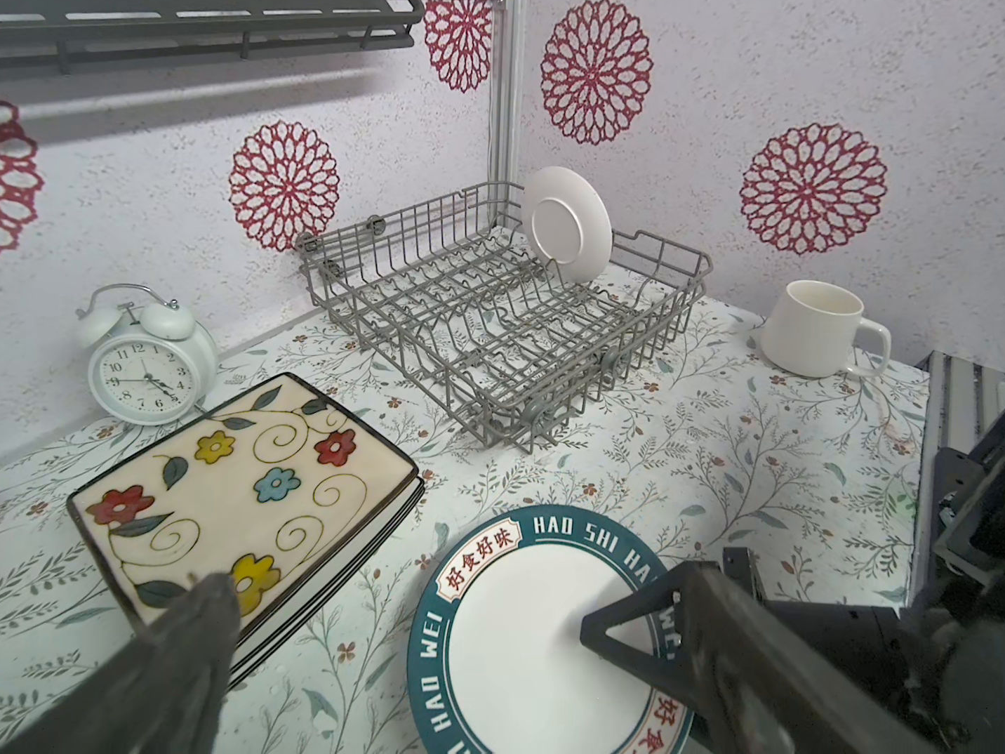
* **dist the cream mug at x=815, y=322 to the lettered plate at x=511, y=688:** 52.4 cm
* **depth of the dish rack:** 65.0 cm
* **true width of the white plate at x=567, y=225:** 12.6 cm
